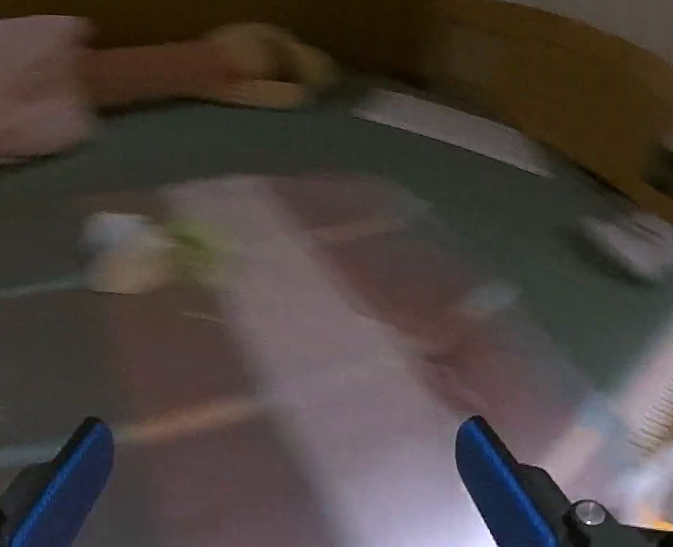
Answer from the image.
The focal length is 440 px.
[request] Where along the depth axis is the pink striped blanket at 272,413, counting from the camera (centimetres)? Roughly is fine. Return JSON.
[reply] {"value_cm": 34}
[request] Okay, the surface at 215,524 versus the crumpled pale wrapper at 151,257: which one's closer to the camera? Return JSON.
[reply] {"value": "surface at 215,524"}
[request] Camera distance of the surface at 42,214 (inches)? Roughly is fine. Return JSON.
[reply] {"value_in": 20}
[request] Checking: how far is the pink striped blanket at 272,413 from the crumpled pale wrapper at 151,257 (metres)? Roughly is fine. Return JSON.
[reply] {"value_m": 0.21}
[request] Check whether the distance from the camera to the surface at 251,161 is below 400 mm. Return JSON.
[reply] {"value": false}
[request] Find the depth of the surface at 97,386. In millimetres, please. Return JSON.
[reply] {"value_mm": 318}
